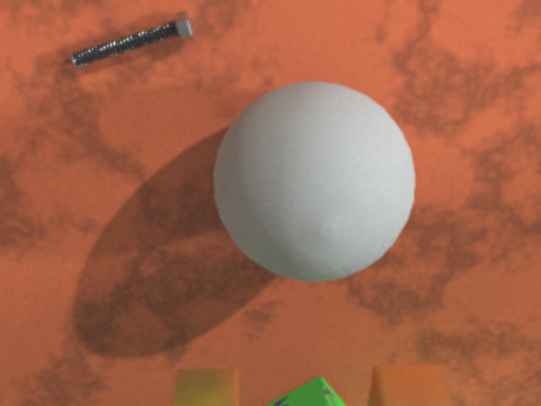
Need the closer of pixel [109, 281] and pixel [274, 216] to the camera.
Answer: pixel [274, 216]
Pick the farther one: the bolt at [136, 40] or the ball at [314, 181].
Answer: the bolt
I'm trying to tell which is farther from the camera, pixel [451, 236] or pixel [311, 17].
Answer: pixel [451, 236]
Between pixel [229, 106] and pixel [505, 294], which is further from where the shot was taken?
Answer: pixel [505, 294]
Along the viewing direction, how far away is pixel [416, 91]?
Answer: 0.178 m
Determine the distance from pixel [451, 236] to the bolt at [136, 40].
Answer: 0.102 m
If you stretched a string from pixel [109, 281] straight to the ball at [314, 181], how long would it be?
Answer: 0.085 m
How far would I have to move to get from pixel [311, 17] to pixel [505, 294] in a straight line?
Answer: 0.101 m
